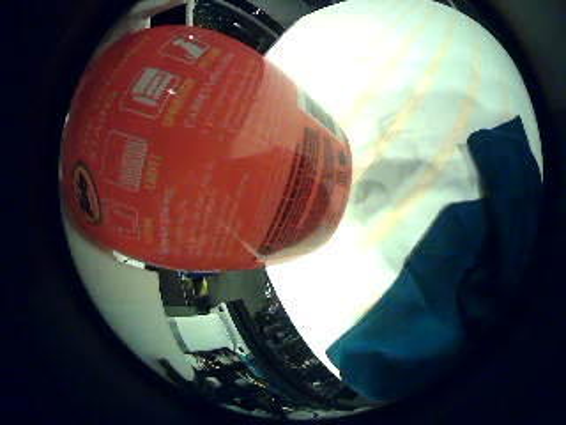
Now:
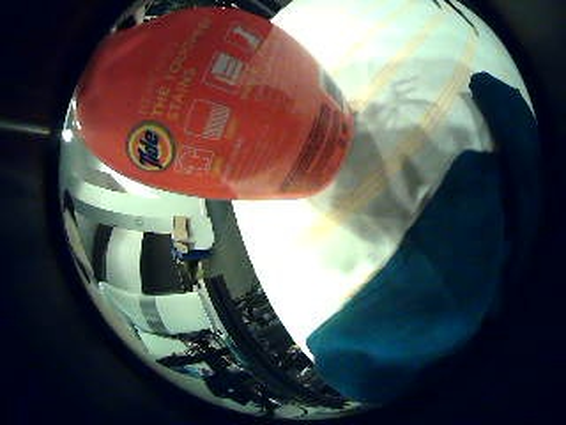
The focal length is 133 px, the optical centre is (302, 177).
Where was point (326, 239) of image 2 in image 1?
[345, 272]
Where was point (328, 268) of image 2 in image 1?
[346, 294]
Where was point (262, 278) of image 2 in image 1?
[284, 303]
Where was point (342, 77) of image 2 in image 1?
[356, 127]
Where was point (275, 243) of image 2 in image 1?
[297, 274]
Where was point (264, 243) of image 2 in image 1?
[286, 273]
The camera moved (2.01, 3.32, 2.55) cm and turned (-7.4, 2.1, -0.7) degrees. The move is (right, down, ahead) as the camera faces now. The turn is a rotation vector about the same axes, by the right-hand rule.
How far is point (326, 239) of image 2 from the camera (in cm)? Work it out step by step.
Same point in image 1: (345, 272)
Lens distortion: too large to triangulate
Depth by eye ≈ 11.5 cm
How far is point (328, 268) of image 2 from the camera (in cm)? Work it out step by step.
Same point in image 1: (346, 294)
Lens distortion: too large to triangulate
Depth by eye ≈ 10.8 cm
